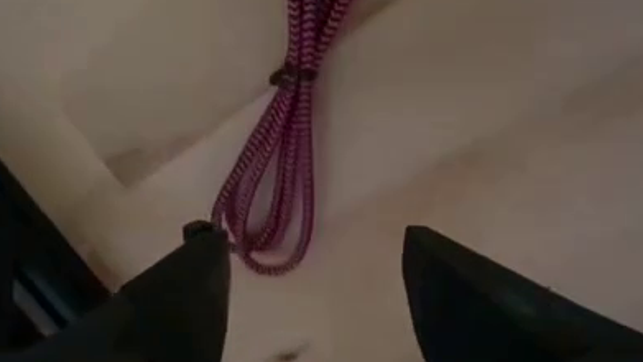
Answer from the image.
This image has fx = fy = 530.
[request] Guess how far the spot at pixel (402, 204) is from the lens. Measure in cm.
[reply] 18.8 centimetres
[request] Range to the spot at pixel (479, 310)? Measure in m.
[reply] 0.078 metres
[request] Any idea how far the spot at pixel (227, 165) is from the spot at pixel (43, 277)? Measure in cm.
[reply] 9.4 centimetres
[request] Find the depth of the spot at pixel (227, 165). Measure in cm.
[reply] 19.9 centimetres
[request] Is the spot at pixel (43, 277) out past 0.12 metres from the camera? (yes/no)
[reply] Yes
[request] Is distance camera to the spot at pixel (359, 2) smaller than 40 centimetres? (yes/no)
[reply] Yes
